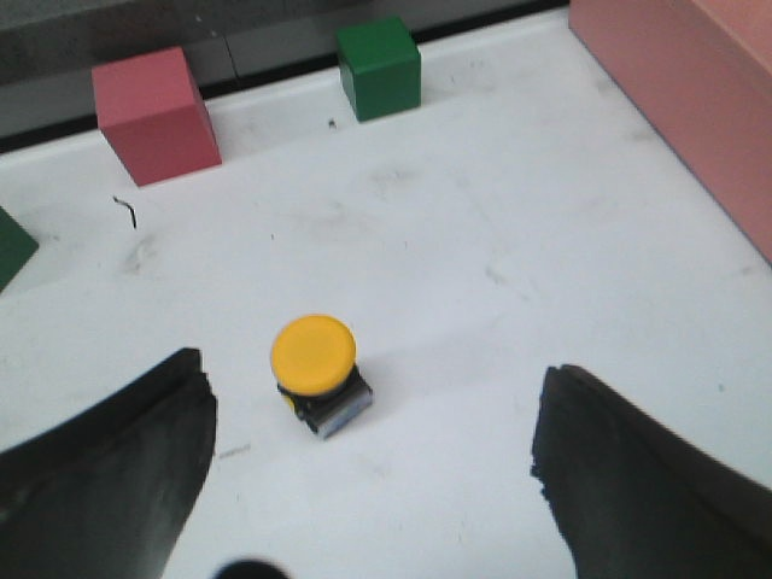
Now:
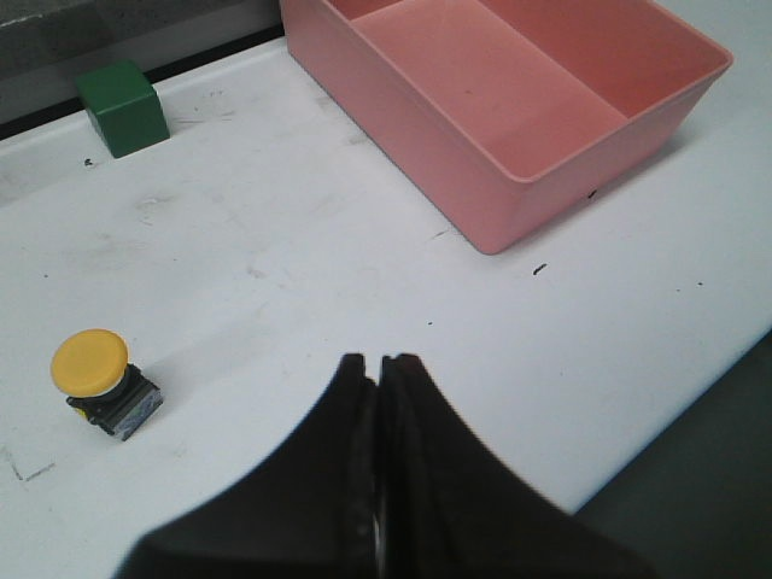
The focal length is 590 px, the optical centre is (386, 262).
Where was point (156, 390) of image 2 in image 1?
[369, 392]
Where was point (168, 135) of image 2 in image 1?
[418, 105]
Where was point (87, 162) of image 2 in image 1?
[331, 123]
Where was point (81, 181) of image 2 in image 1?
[322, 142]
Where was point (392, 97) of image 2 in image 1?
[719, 82]
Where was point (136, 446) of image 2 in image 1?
[337, 451]
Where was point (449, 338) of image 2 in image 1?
[747, 416]
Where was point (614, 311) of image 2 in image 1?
out of view
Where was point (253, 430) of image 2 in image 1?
[470, 470]
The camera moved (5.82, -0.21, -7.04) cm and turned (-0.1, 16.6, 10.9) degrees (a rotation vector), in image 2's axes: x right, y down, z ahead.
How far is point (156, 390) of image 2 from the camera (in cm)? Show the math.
Match in image 1: (369, 392)
Lens distortion: small
Without the rotation = (369, 392) rotated by (0.1, -16.6, -10.9) degrees = (219, 415)
Shift in x = 219 - 156 = 63 px
Pixels from centre = 219 - 386 = -167 px
Depth = (focal length · move right - pixels from centre · move ahead) / shift = (590 · 5.82 - (-167) · (-7.04)) / 63 = (3433.8 - 1175.68) / 63 = 2258.12 / 63 = 35.8 cm
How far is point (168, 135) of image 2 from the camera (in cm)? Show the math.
Match in image 1: (418, 105)
Lens distortion: small
Without the rotation = (418, 105) rotated by (0.1, -16.6, -10.9) degrees = (213, 112)
Shift in x = 213 - 168 = 45 px
Pixels from centre = 213 - 386 = -173 px
Depth = (focal length · move right - pixels from centre · move ahead) / shift = (590 · 5.82 - (-173) · (-7.04)) / 45 = (3433.8 - 1217.92) / 45 = 2215.88 / 45 = 49.2 cm
